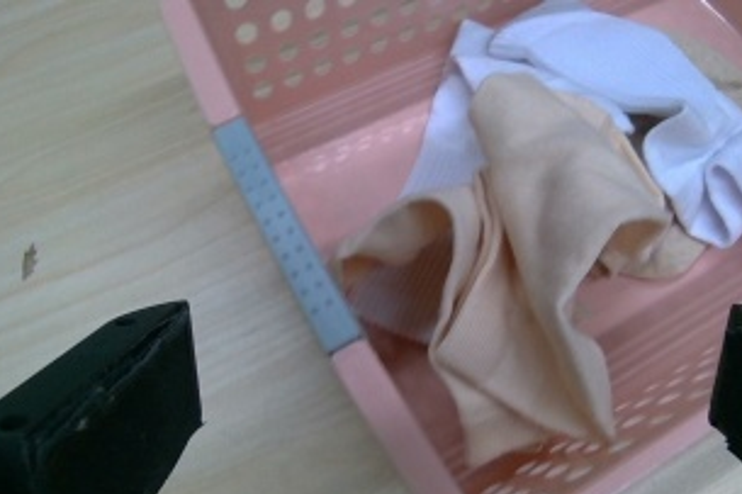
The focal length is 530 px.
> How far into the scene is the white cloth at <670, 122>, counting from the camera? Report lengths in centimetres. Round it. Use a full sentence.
The white cloth at <670, 122> sits 22 cm from the camera.
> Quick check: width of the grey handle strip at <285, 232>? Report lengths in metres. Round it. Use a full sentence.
Side to side, the width of the grey handle strip at <285, 232> is about 0.01 m.
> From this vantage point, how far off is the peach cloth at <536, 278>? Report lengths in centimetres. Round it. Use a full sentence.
The peach cloth at <536, 278> has a depth from the camera of 16 cm.
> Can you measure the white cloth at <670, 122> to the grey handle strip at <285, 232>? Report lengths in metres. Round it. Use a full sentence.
A string stretched from the white cloth at <670, 122> to the grey handle strip at <285, 232> would measure 0.17 m.
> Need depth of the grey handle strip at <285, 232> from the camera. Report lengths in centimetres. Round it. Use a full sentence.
Looking through the camera, the grey handle strip at <285, 232> is about 15 cm away.
